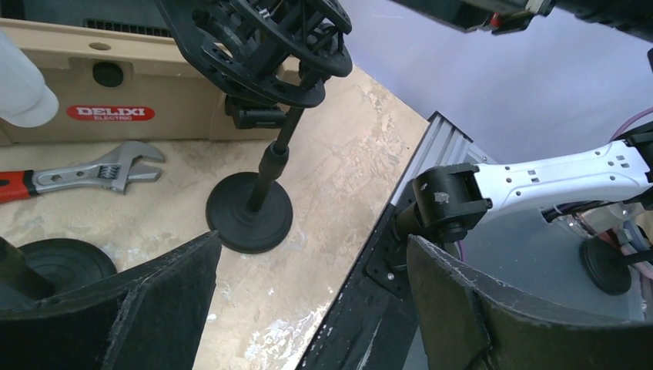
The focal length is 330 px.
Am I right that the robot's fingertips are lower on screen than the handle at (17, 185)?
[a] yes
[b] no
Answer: a
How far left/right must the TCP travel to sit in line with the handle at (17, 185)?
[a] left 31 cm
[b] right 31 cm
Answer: a
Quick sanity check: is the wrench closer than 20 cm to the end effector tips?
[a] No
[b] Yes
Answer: a
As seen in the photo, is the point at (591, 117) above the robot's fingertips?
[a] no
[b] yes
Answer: b
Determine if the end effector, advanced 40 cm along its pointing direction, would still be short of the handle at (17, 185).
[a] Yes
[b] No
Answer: b
